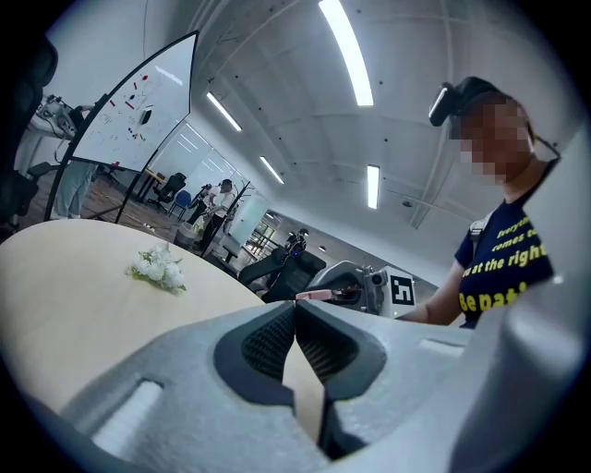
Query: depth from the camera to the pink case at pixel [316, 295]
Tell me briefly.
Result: Depth: 17 cm.
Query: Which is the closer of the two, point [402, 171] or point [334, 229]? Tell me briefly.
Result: Point [402, 171], by the look of it.
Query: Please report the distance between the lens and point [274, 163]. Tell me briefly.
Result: 508 cm, roughly.
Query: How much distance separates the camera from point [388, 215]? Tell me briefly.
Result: Looks like 374 cm.
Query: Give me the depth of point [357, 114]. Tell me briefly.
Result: 196 cm.
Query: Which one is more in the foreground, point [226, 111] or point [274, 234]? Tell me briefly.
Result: Going with point [226, 111].
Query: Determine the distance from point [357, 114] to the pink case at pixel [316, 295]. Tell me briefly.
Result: roughly 309 cm
